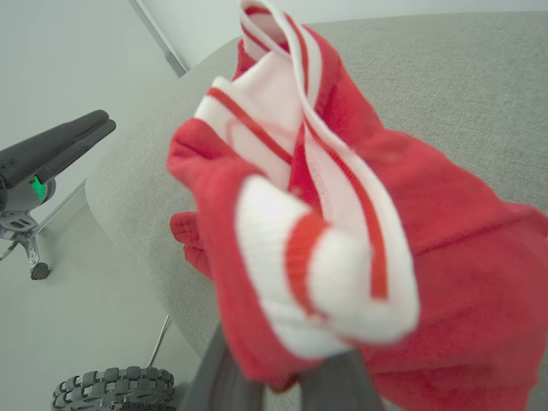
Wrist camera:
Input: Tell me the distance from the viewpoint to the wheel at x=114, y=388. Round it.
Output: 0.41 m.
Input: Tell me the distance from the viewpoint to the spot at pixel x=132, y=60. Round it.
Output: 1.08 m.
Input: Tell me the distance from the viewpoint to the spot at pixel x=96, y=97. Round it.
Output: 1.03 m.
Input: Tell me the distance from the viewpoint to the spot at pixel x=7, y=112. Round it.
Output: 0.85 m.
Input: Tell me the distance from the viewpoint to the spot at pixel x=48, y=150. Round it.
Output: 0.20 m.
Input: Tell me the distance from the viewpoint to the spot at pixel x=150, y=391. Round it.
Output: 0.44 m.
